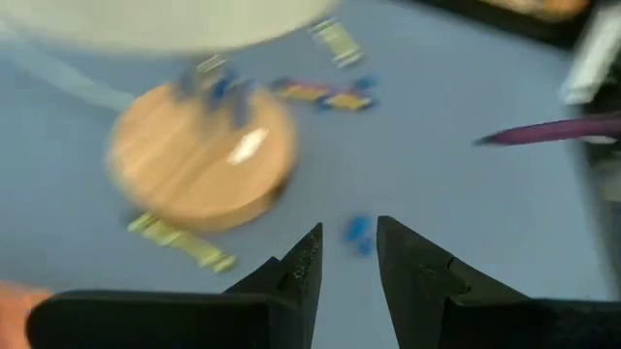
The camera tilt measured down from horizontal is 57°.
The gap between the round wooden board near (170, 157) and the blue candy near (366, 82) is 0.108 m.
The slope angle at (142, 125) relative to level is 2°.
